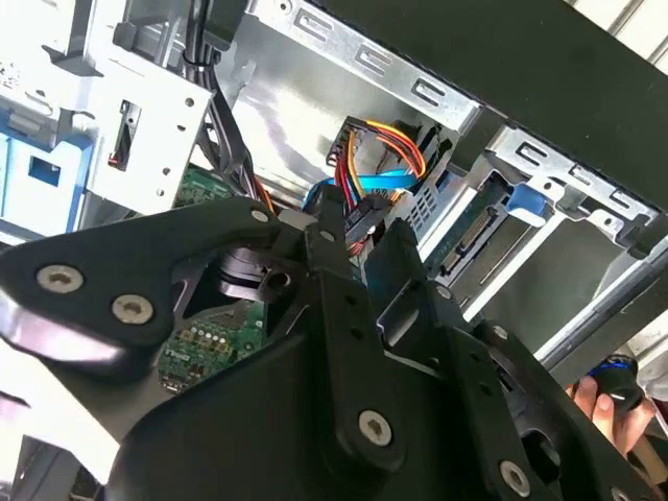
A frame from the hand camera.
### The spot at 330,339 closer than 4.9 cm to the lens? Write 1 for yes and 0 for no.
0

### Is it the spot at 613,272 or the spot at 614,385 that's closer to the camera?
spot at 613,272

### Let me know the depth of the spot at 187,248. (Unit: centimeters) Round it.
9

